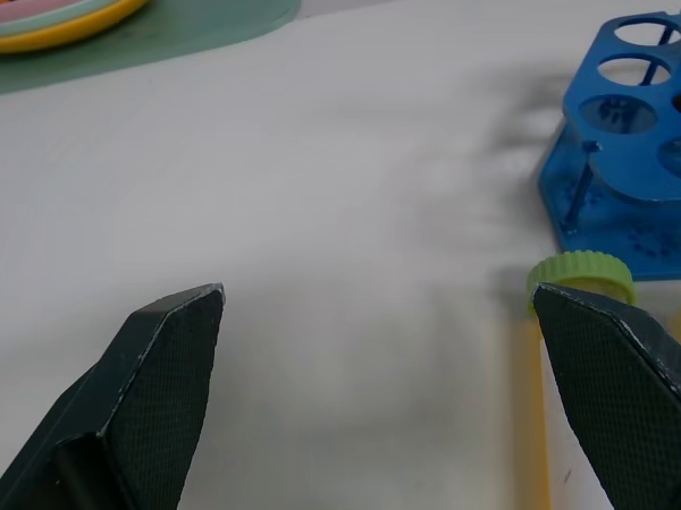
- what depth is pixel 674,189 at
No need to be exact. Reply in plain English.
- Roughly 0.15 metres from the viewpoint.
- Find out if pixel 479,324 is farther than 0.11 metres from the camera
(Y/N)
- Y
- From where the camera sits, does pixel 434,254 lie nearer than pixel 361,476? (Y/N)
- N
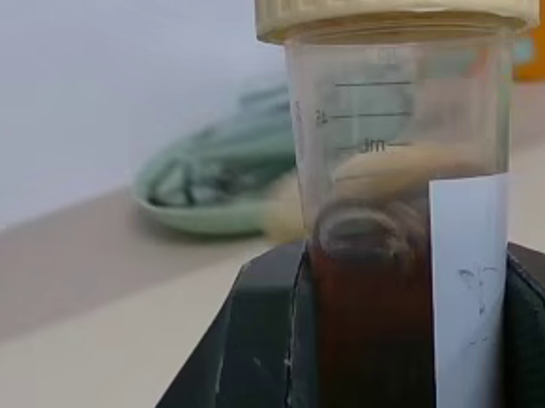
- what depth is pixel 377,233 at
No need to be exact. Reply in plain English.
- Roughly 0.08 metres from the viewpoint.
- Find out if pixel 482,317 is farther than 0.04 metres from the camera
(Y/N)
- Y
